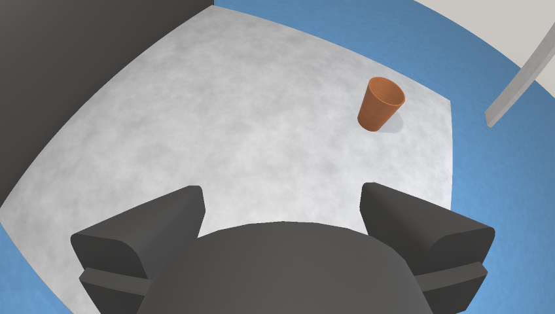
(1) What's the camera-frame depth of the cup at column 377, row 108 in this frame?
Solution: The cup at column 377, row 108 lies at roughly 491mm from the camera.
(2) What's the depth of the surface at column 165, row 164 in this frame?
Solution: The surface at column 165, row 164 lies at roughly 451mm from the camera.
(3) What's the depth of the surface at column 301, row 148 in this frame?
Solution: The surface at column 301, row 148 lies at roughly 508mm from the camera.
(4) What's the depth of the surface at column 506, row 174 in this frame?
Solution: The surface at column 506, row 174 lies at roughly 1567mm from the camera.
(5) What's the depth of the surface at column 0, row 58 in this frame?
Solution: The surface at column 0, row 58 lies at roughly 246mm from the camera.
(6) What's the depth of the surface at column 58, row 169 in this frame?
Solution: The surface at column 58, row 169 lies at roughly 406mm from the camera.
